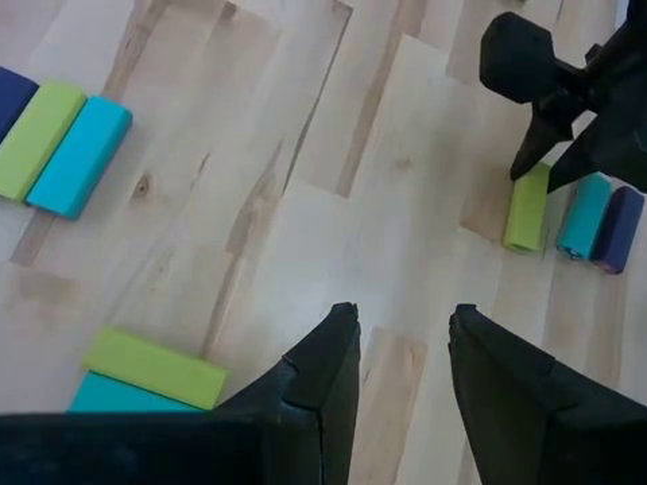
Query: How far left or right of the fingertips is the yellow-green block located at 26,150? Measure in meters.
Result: left: 0.206
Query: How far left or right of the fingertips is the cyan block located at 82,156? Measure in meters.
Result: left: 0.178
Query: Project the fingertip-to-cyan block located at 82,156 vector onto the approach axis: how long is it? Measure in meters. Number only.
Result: 0.162
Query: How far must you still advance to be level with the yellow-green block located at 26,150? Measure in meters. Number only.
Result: 0.155
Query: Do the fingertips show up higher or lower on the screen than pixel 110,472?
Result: higher
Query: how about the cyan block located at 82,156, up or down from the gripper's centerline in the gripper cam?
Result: up
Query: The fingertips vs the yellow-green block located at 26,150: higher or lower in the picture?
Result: lower
